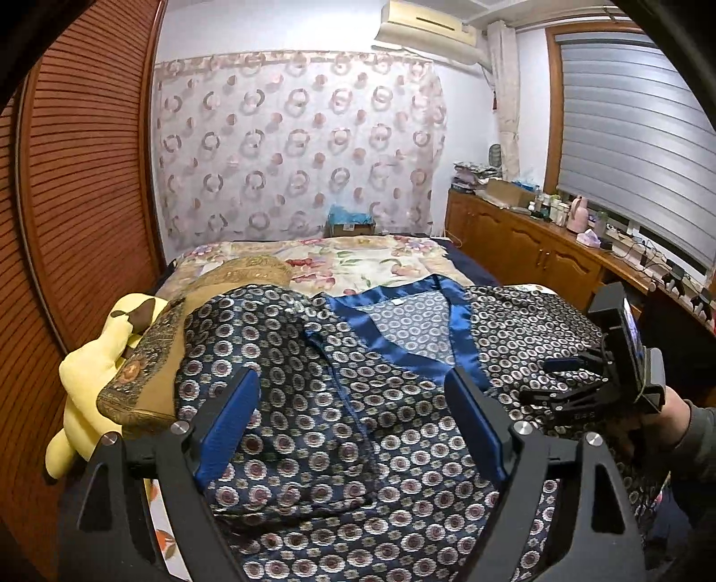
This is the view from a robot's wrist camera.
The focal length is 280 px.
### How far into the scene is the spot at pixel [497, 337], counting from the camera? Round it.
13 inches

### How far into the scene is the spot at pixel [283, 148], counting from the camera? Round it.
67 inches

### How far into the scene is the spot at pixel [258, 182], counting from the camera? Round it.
70 inches

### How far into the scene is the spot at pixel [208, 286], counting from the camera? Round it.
12 inches

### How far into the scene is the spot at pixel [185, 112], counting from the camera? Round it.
53 inches

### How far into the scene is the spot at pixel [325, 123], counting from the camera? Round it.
66 inches

